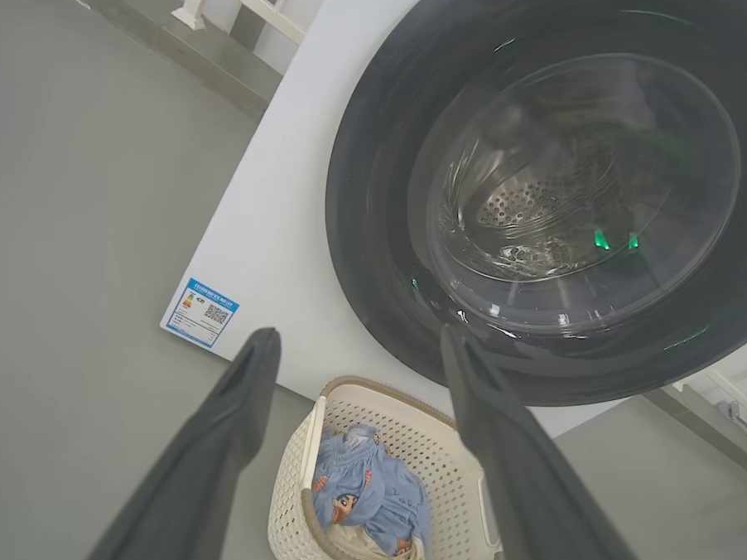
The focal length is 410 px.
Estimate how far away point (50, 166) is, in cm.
62.9
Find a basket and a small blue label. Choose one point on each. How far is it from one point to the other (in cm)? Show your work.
Basket: pixel (356, 401), depth ≈ 56.3 cm
Small blue label: pixel (204, 310), depth ≈ 51.3 cm
Difference across the image ≈ 22.9 cm
Depth difference = 56.3 - 51.3 = 5.0 cm
Distance = sqrt(difference across the image^2 + depth difference^2) = sqrt(22.9^2 + 5.0^2) = 23.4 cm
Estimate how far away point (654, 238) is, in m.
0.423
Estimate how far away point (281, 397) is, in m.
0.601
